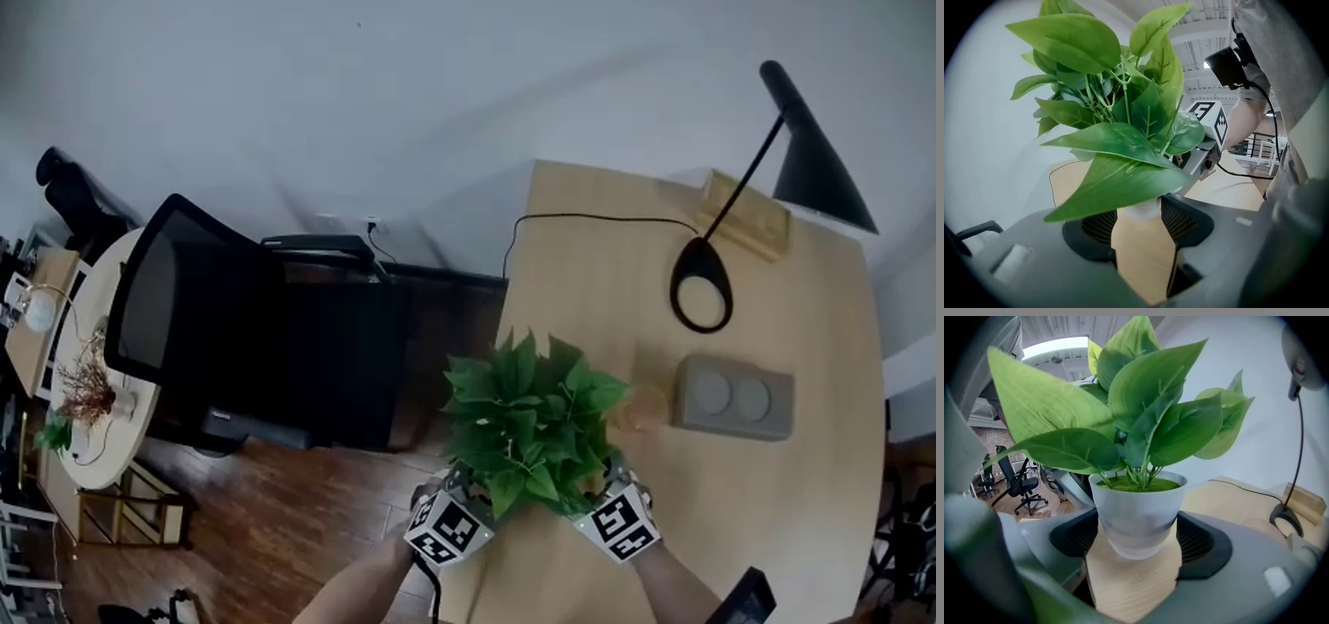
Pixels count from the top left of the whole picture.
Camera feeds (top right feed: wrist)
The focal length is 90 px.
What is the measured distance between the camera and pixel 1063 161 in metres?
0.529

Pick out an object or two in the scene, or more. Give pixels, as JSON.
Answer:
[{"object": "white pot", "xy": [1144, 211]}]

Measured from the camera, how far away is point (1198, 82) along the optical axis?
2915 millimetres

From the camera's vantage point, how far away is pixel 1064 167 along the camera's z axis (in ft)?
1.534

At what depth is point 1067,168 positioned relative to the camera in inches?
18.30
